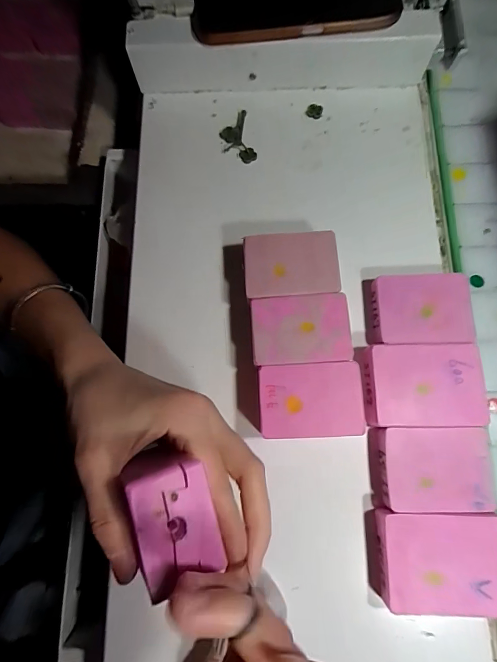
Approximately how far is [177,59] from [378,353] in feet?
0.968

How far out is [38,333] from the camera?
23.4cm

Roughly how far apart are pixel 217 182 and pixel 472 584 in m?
0.350

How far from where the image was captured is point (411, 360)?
26.4 centimetres

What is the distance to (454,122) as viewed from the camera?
32.2cm

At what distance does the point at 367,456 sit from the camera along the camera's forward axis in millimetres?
267

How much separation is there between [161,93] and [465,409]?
0.370 metres

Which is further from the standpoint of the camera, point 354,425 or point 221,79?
point 221,79

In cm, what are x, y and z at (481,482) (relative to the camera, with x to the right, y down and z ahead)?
(15.6, 10.2, 24.7)

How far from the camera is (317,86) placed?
1.110 feet

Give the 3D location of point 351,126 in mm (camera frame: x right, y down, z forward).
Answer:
(92, -184, 332)

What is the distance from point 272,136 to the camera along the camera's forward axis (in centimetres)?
33.5

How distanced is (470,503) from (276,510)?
0.130 m

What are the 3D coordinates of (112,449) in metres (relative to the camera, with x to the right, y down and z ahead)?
(-0.064, 0.056, 0.174)

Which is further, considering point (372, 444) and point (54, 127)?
point (54, 127)

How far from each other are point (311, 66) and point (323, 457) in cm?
32.5

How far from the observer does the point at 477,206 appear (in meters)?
0.302

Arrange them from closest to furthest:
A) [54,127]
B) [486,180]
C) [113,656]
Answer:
[113,656] < [486,180] < [54,127]

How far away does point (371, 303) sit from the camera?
28.9 centimetres

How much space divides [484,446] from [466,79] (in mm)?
310

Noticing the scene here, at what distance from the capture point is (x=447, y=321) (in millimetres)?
270

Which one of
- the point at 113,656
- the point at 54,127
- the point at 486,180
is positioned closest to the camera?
the point at 113,656

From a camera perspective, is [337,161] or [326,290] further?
[337,161]
